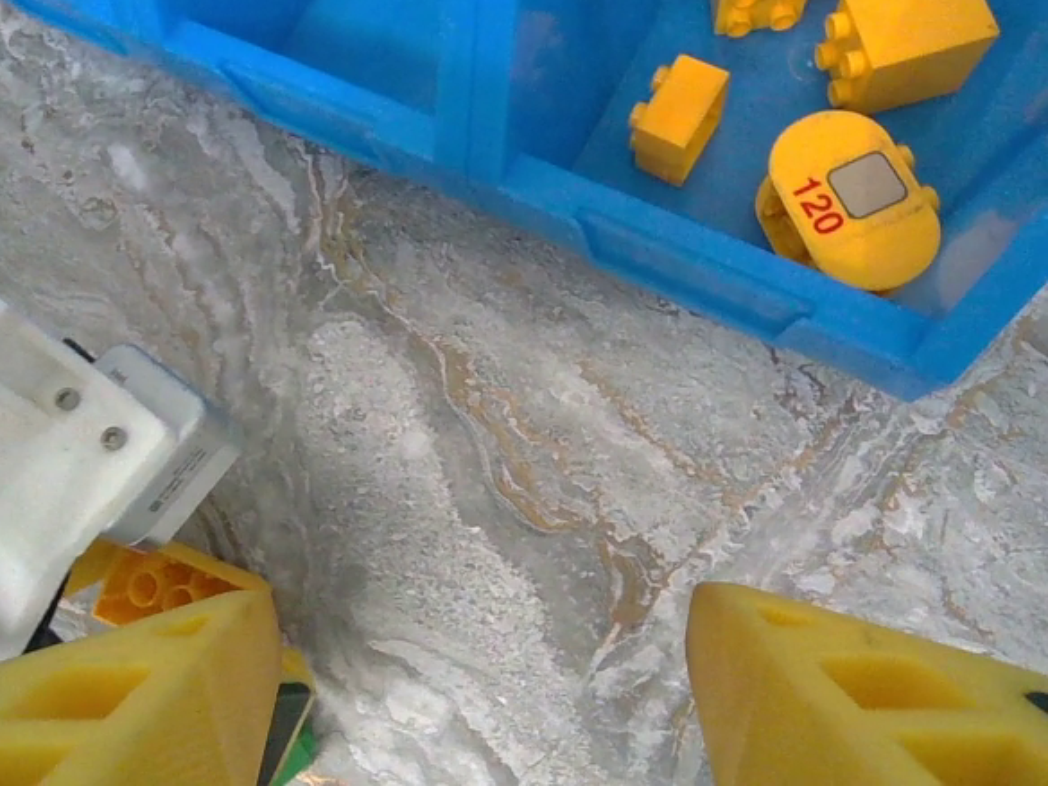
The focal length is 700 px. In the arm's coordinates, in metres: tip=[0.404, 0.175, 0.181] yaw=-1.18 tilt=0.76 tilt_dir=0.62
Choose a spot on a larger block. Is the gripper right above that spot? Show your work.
Larger block: at (910, 33)
Spot straight below the gripper: (583, 586)
Gap right in the picture ≈ 0.122 m
Gap up in the picture ≈ 0.172 m
Picture right, in the arm's axes = (cos(yaw), sin(yaw)) = (cos(-1.18), sin(-1.18)) = (0.381, -0.925)
Picture up, in the arm's axes = (-sin(yaw), cos(yaw)) = (0.925, 0.381)
Move = gap right * picture right + gap up * picture up = 0.122 * (0.381, -0.925) + 0.172 * (0.925, 0.381) = (0.206, -0.047) m
New position = tip + move = (0.404, 0.175) + (0.206, -0.047) = (0.610, 0.128) m
Distance to move = sqrt(0.206^2 + (-0.047)^2) = 0.211 m
Lined up (within 0.02 m)? 0.211 >= 0.02, so no
